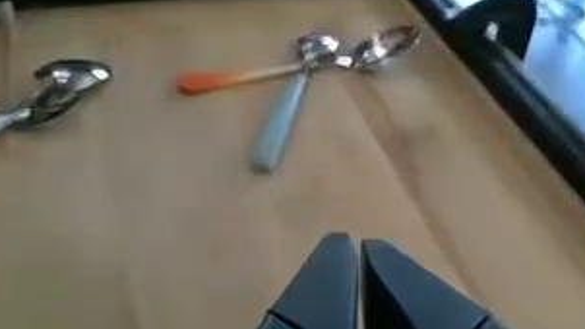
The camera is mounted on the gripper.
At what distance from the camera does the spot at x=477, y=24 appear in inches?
18.2 inches.
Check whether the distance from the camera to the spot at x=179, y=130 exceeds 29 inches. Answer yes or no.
No.
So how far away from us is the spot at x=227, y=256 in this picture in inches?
12.1 inches.
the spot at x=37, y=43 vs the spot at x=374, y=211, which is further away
The spot at x=37, y=43.
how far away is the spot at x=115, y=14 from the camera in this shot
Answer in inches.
18.5 inches.
